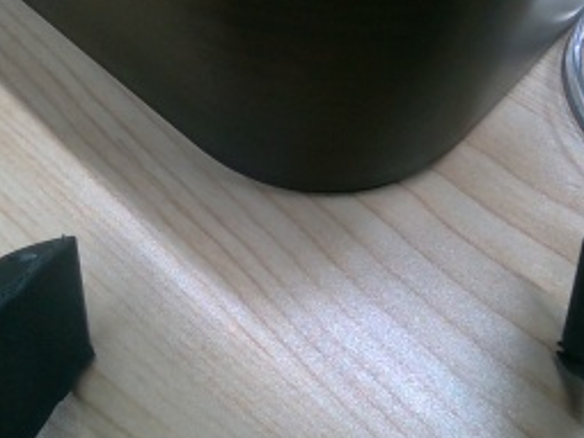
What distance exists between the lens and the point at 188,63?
0.088 metres

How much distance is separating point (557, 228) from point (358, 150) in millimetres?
48

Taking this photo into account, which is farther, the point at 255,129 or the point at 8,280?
the point at 255,129

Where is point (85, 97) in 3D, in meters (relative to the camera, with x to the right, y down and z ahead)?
(-0.051, -0.030, 0.122)

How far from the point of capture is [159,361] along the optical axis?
9.3 cm

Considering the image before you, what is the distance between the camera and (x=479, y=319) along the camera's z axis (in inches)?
3.83

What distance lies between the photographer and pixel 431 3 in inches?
2.62

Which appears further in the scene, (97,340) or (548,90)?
(548,90)

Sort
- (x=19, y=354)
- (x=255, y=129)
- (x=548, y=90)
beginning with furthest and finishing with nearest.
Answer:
(x=548, y=90) > (x=255, y=129) > (x=19, y=354)

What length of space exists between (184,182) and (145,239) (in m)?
0.016

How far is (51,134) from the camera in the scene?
0.117 m

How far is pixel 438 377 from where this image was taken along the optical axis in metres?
0.092

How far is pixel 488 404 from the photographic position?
90mm

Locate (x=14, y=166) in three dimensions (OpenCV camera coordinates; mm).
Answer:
(-64, -12, 113)

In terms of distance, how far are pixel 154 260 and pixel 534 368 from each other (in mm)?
77

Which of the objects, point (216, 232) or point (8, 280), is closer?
point (8, 280)

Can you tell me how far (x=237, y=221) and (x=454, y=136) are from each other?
0.050 m

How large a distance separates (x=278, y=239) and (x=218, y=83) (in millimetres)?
35

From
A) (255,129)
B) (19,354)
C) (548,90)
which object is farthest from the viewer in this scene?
(548,90)

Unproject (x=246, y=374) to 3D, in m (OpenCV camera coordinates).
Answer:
(-0.009, 0.029, 0.092)

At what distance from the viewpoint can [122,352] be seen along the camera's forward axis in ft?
0.309

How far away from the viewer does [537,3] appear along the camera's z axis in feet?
0.290
